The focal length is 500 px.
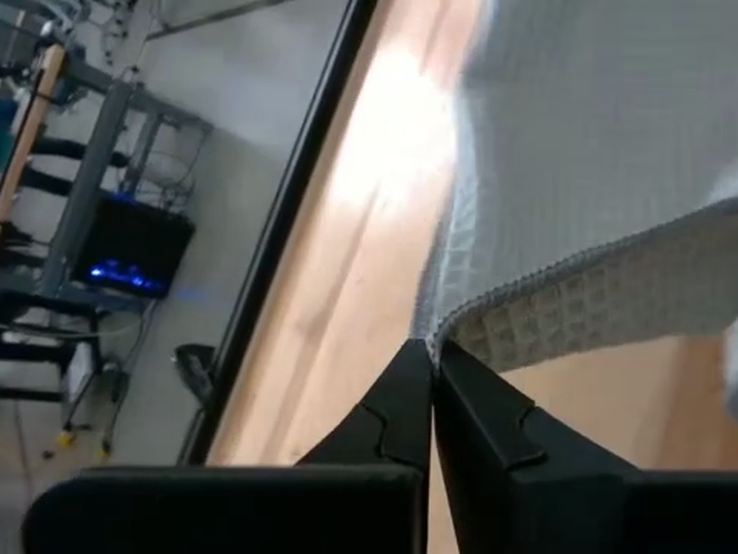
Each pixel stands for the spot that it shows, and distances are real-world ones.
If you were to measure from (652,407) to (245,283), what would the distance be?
35.2cm

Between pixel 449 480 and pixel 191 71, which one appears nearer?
pixel 449 480

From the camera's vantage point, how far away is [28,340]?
354.2cm

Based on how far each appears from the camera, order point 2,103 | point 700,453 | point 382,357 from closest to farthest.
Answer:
1. point 700,453
2. point 382,357
3. point 2,103

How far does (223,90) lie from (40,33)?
2.218 meters

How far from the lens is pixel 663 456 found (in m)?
0.201

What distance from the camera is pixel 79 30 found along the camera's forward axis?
4409mm

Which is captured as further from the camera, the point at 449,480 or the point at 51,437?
the point at 51,437

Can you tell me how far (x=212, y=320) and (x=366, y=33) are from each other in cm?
214.5

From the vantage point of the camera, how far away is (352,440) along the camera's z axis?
6.3cm

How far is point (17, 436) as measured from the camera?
4.117 m

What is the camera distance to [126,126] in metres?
3.056

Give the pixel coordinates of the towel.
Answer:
(440, 327)

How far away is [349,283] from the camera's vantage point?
379 mm

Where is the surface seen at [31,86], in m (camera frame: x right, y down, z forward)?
(-1.747, -0.982, 2.601)

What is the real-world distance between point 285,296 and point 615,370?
28.8 cm

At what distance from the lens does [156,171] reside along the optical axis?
10.006 ft

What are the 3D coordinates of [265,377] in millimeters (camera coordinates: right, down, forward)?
(-90, 87, 431)
